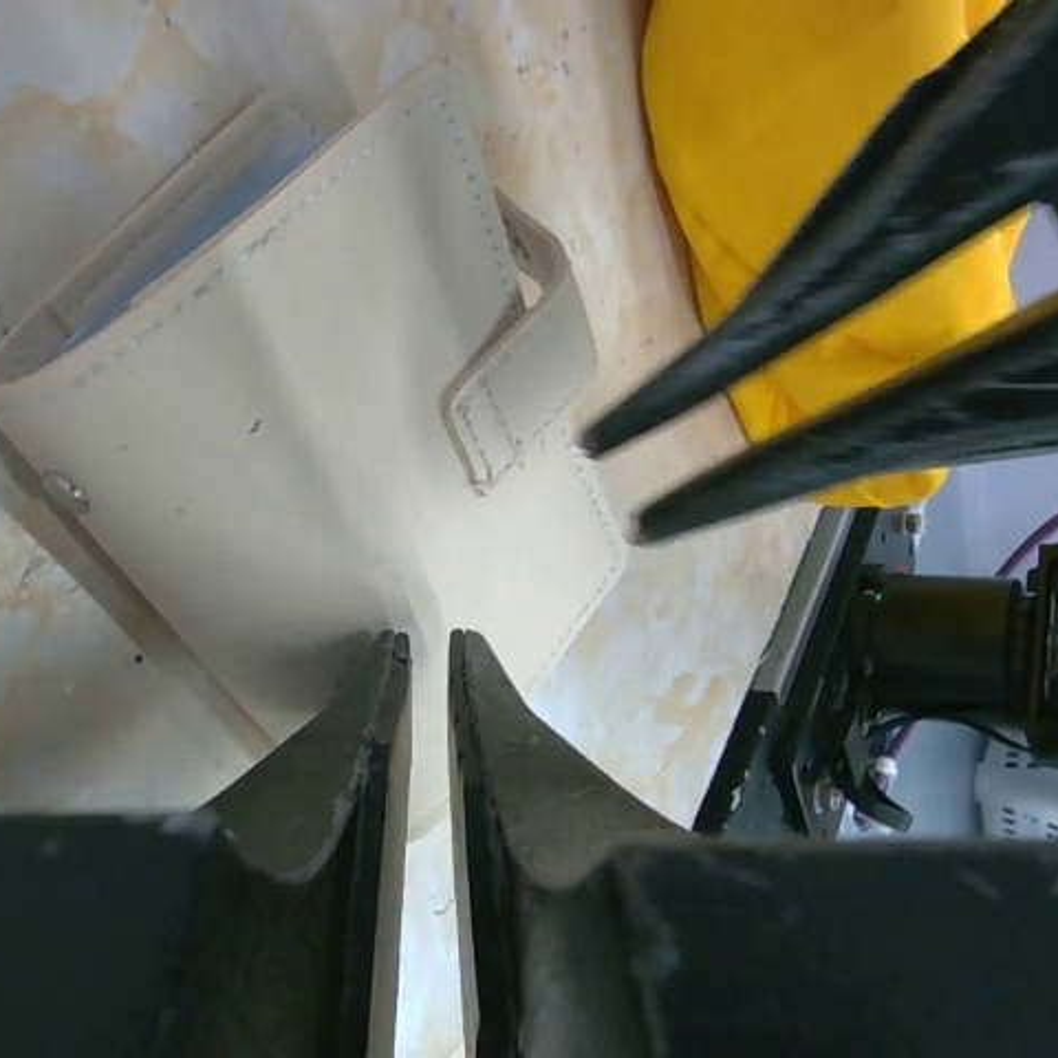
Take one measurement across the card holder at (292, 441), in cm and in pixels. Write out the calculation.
Actual span ≈ 10.6 cm
Edge pixels: (161, 186), (577, 633)
Span in pixels = √((577 − 161)² + (633 − 186)²) = 611 px
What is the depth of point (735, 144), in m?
0.24
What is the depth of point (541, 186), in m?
0.22
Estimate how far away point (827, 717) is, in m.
0.38
